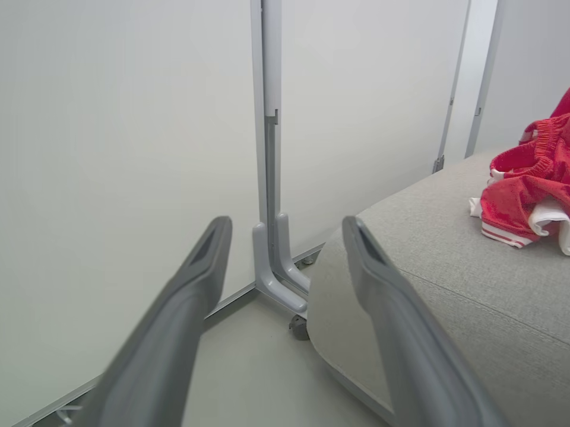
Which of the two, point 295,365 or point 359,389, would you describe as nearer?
point 359,389

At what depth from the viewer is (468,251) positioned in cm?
36.9

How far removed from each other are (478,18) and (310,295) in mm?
1394

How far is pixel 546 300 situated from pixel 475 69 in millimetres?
1308

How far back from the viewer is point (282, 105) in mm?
648

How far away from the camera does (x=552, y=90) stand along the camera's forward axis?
998 mm

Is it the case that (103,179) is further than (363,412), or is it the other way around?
(363,412)

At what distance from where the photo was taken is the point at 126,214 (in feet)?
1.58

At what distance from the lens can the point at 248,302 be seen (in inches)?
31.79

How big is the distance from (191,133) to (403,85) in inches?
31.99

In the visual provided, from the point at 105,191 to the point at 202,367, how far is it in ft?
1.35

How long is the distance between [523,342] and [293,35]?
0.65m

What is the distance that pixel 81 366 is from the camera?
0.51 metres

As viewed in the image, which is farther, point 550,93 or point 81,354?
point 550,93

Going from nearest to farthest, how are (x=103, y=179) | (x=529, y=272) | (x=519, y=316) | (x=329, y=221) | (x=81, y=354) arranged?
(x=519, y=316)
(x=529, y=272)
(x=103, y=179)
(x=81, y=354)
(x=329, y=221)

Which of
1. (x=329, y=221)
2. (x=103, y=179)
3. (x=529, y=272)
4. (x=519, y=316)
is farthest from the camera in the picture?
(x=329, y=221)

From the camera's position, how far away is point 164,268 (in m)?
0.56

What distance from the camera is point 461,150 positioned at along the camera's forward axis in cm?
136.3

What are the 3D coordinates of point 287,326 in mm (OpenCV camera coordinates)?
(6, 282, 729)

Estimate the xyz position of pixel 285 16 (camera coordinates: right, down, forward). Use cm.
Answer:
(0.2, -40.8, 57.9)

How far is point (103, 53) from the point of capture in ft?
1.29

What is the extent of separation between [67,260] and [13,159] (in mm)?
161

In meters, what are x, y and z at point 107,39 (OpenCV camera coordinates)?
(-0.245, -0.241, 0.390)
